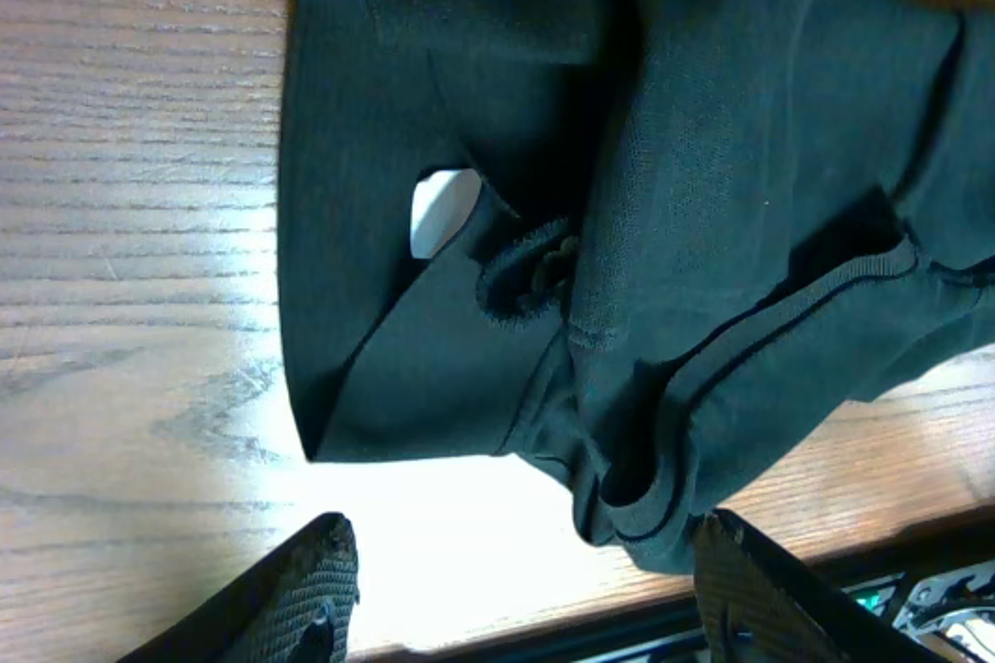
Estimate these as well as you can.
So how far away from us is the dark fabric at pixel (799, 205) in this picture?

Looks like 22.5 centimeters.

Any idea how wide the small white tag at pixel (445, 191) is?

Something like 1.8 centimeters.

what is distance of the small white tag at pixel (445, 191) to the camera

About 18.7 centimeters from the camera.

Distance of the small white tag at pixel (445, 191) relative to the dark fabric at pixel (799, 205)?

Straight line: 13.2 centimeters.

